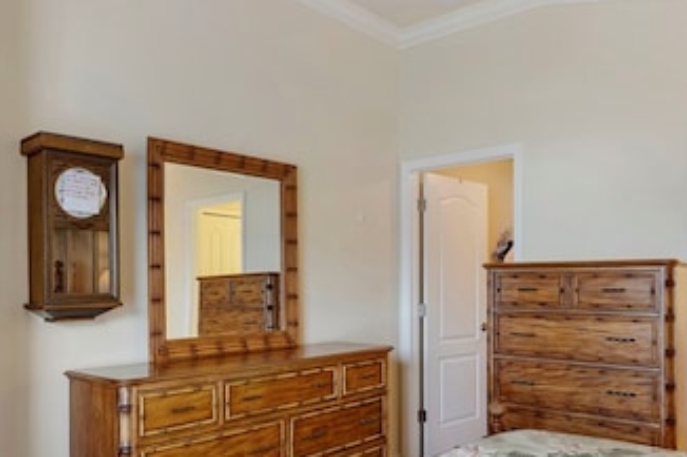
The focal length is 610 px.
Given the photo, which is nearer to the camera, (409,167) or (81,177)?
(81,177)

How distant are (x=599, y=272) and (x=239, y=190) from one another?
1.91 meters

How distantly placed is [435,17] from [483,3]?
358 mm

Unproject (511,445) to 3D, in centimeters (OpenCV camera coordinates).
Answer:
(55, 72, 198)

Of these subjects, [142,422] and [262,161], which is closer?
[142,422]

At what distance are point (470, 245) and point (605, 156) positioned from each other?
4.74 ft

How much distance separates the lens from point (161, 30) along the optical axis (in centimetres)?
310

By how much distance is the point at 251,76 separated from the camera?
3.52 m

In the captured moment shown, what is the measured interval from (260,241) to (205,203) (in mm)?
411

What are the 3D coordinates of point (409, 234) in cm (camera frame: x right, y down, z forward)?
(47, 6, 433)

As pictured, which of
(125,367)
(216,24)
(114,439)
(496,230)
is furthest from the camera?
(496,230)

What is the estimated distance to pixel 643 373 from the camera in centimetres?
288

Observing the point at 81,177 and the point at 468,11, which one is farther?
the point at 468,11

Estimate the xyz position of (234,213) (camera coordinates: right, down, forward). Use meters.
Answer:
(-0.58, -0.07, 3.30)

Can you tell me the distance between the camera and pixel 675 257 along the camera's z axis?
3219mm

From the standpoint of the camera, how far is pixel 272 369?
2.73m

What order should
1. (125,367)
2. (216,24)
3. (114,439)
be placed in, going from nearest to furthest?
1. (114,439)
2. (125,367)
3. (216,24)

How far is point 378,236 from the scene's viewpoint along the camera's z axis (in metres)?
4.23

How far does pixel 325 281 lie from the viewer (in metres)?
3.80

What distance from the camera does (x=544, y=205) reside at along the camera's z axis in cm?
371

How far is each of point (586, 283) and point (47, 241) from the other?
2.50 meters

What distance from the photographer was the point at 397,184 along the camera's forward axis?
4.39 meters

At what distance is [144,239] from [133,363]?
577mm
